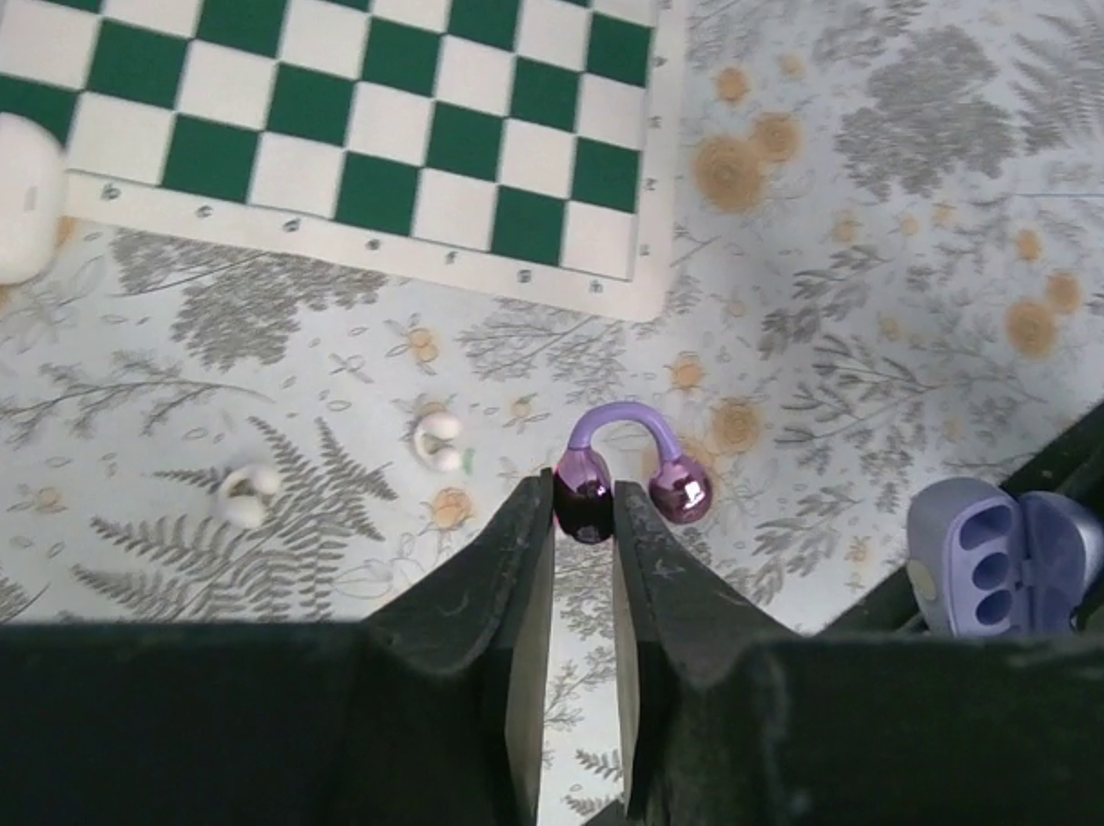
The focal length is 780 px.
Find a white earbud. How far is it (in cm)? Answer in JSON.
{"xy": [240, 508], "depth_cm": 31.9}
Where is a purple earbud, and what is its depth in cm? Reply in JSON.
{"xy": [581, 480], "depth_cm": 13.7}
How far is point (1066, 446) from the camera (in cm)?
48.0
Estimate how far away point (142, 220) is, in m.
0.34
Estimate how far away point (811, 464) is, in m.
0.42
